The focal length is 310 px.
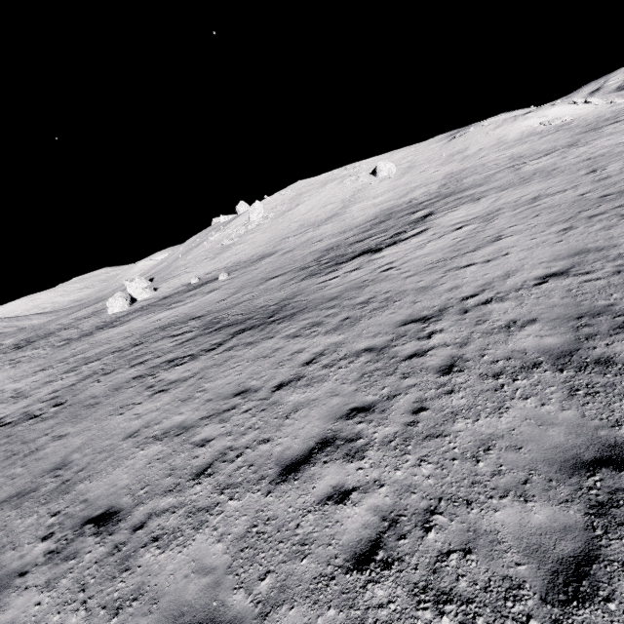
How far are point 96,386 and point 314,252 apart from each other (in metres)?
18.9

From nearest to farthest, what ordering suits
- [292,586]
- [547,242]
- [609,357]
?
[292,586], [609,357], [547,242]

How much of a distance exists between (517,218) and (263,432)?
1576 cm

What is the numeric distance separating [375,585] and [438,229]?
61.4 ft

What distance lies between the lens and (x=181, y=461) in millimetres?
7375

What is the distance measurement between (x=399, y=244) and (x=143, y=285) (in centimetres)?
4663

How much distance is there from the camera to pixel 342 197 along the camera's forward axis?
4912 cm

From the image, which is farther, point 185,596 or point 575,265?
point 575,265

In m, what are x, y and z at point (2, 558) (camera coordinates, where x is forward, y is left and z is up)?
(6.58, 6.53, -5.19)

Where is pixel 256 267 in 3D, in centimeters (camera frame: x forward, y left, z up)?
(3219, 568, 458)

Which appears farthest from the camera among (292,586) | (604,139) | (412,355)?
(604,139)

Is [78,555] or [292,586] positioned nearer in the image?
[292,586]

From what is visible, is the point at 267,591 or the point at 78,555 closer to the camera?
the point at 267,591

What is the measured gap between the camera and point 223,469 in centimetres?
661

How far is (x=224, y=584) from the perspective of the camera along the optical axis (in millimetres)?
4418

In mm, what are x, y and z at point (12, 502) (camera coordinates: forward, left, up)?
(8438, 8108, -5155)

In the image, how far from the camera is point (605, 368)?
5.48 meters

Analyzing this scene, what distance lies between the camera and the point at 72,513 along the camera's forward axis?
710 cm

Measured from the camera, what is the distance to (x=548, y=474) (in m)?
4.21

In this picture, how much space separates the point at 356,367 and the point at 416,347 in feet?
5.49

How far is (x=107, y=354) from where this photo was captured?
2086cm

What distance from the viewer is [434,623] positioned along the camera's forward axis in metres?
3.26

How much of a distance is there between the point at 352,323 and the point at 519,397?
20.0 feet
